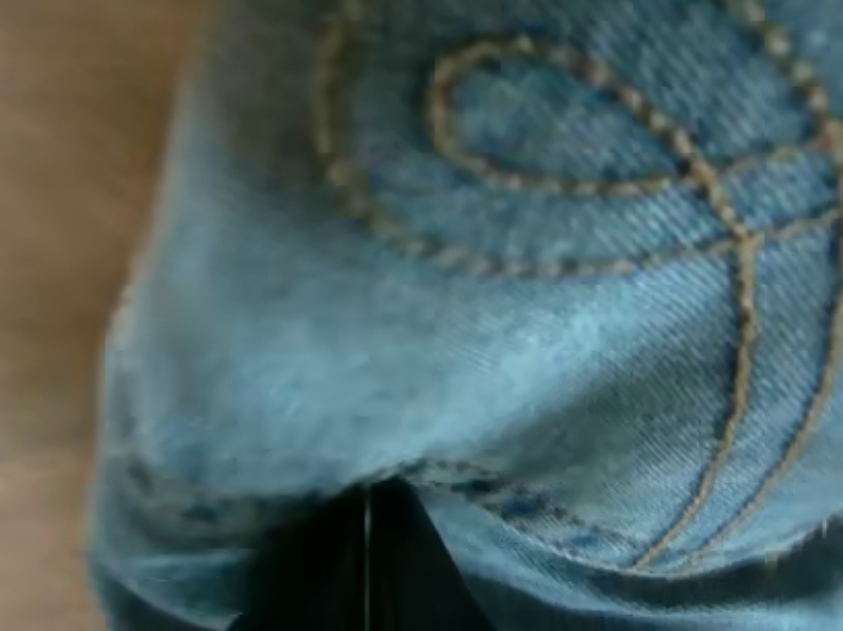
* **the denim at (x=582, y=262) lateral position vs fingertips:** right: 1.0 in
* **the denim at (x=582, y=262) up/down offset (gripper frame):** up: 1.5 in
